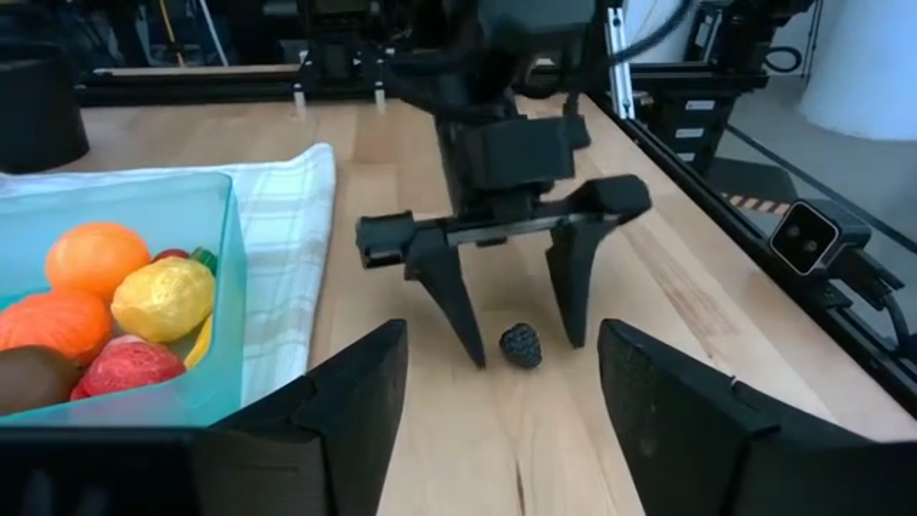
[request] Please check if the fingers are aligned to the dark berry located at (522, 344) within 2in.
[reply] no
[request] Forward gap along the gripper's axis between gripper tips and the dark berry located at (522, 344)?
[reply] The dark berry located at (522, 344): 0.148m.
